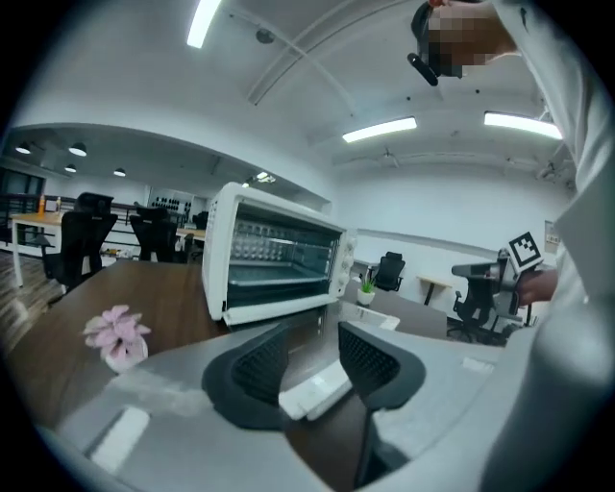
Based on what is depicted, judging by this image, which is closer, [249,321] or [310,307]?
[249,321]

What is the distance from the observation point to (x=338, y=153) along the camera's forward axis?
324.4cm

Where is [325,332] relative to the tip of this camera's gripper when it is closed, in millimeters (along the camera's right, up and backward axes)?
(23, -124, -169)

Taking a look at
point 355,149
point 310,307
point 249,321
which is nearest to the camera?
point 249,321

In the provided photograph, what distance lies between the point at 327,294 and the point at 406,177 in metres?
3.37

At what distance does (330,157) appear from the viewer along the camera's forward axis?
3478mm

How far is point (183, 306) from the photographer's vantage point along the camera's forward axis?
25.0 cm

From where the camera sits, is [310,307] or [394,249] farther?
[394,249]

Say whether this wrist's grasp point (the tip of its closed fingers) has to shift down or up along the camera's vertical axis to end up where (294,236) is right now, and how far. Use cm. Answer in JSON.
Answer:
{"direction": "up", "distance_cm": 10.0}

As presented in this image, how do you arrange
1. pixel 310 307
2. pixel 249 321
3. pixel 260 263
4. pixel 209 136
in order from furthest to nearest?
1. pixel 209 136
2. pixel 260 263
3. pixel 310 307
4. pixel 249 321

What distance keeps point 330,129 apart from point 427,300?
12.967ft

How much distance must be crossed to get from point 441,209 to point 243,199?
326.4 centimetres

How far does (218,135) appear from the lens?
1.83 metres

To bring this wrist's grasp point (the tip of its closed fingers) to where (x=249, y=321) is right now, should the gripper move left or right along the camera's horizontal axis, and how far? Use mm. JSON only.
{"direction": "left", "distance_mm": 124}

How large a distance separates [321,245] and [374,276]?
284.0cm

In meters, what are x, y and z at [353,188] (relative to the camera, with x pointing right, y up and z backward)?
(1.100, 1.565, -3.508)

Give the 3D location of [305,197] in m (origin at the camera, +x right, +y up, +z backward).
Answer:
(-0.188, 1.736, -4.688)

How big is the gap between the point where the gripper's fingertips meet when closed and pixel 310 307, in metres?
0.28

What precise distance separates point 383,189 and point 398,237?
114.1cm

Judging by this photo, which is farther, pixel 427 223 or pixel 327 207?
pixel 327 207

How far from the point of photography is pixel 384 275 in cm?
262.0

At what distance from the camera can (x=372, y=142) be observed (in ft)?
8.22

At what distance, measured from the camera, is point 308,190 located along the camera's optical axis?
3.31 meters

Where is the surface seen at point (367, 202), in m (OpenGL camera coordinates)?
(1.355, 1.118, -3.227)

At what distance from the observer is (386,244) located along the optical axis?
293.8 centimetres

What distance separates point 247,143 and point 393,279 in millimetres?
3724

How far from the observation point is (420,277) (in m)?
2.21
